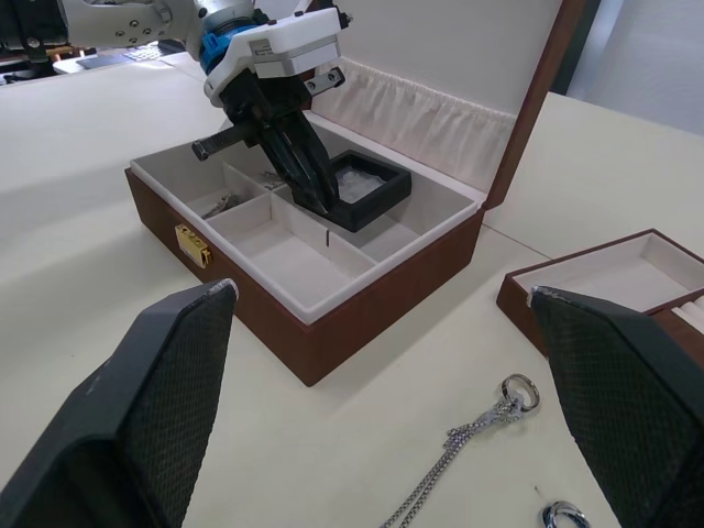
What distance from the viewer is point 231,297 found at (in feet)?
0.319

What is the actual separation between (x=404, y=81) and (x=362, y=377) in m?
0.240

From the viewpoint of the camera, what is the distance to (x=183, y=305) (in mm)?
78

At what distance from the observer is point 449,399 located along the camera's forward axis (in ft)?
0.802

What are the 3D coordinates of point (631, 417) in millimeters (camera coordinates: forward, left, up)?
(68, -45, -25)

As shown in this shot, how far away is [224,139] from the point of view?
29.8 centimetres

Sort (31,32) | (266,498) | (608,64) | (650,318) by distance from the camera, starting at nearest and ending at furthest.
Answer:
1. (650,318)
2. (266,498)
3. (31,32)
4. (608,64)

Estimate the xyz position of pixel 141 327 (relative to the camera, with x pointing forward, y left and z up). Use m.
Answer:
(0.072, 0.035, -0.011)

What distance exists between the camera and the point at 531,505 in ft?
0.660

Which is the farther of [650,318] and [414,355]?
[414,355]

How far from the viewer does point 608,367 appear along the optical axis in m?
0.074

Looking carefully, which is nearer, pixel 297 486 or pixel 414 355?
pixel 297 486

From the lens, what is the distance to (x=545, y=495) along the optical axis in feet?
0.672

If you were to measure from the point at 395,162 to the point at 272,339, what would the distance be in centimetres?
17.8

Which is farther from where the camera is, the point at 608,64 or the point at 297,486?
the point at 608,64

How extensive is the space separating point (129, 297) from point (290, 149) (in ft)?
0.500

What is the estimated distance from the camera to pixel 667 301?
0.310m

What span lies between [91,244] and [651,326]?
1.208ft

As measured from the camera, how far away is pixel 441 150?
13.55 inches

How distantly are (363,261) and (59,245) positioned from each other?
0.240m

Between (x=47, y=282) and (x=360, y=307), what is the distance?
0.749ft

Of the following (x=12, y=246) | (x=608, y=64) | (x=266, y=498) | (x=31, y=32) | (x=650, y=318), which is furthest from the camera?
(x=608, y=64)

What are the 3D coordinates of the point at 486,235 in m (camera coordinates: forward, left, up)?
(0.373, -0.118, 0.024)
